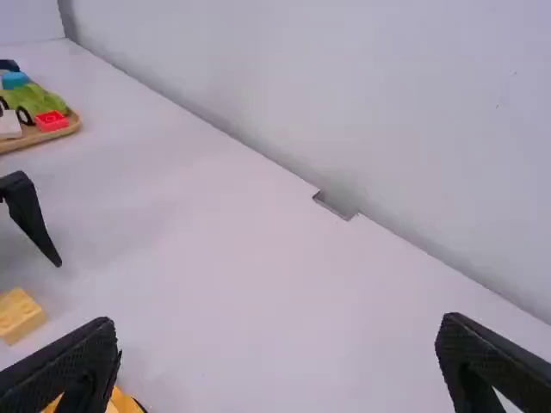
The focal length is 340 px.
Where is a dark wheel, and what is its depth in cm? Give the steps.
Position in the image: (23, 116)
Edges: (18, 107), (29, 125)
Span in the image = √((29 − 18)² + (125 − 107)²) = 21 px
Actual span ≈ 3.0 cm
Distance = focal length × actual span / span in the image = 340 × 3.0 / 21 = 48.6 cm
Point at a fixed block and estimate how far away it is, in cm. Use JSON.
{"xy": [50, 120], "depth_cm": 48.3}
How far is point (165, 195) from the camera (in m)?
0.446
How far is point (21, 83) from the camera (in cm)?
54.3
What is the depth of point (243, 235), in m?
0.419
